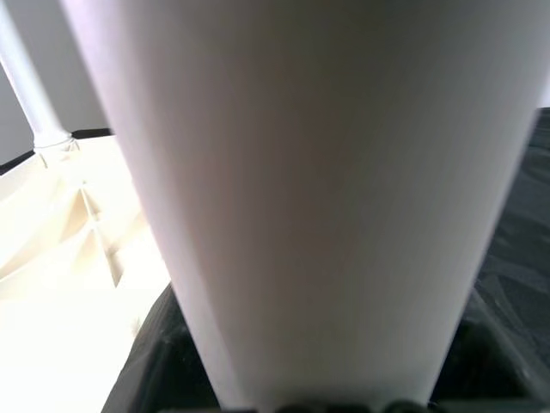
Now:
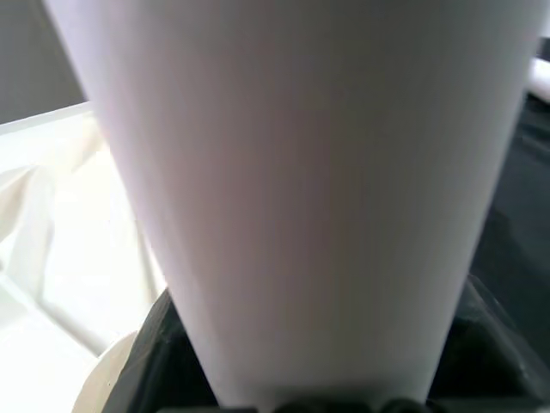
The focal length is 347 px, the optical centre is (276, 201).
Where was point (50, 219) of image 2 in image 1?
hidden
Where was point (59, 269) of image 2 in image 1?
hidden
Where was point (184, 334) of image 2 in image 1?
on the gripper
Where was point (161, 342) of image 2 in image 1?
on the gripper
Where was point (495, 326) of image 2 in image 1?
on the gripper
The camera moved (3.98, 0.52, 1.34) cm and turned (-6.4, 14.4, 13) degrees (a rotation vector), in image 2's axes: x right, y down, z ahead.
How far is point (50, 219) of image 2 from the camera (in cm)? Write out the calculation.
In image 1: hidden, so can't triangulate
Depth ≈ 25.3 cm
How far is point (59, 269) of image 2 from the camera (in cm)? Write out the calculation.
In image 1: hidden, so can't triangulate
Depth ≈ 21.0 cm
